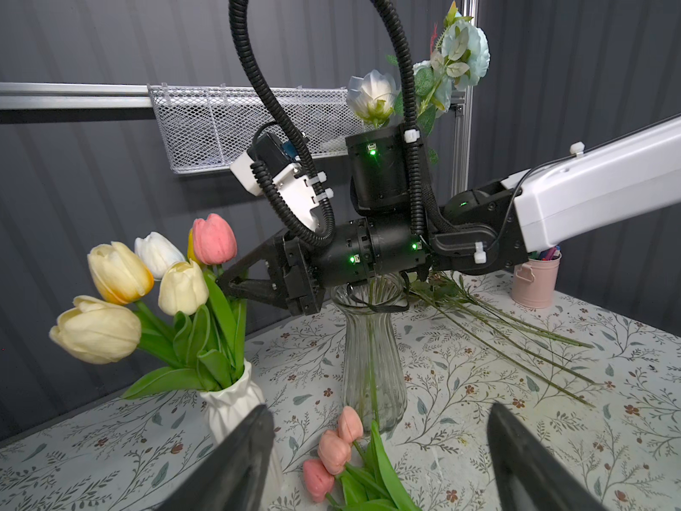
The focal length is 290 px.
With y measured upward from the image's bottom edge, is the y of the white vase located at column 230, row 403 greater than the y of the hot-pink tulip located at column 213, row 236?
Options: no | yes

no

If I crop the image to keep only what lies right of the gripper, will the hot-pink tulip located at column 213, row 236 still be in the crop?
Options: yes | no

no

